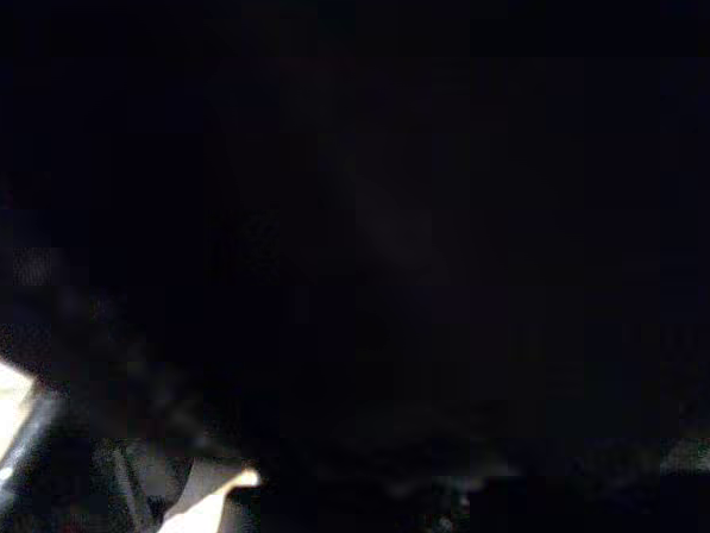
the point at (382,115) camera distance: 6.6cm
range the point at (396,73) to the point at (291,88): 1.4cm
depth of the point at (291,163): 6.7cm
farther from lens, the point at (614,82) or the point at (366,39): The point at (614,82)
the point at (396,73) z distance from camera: 6.6cm
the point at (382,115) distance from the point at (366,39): 1.0cm
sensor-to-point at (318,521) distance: 6.0cm
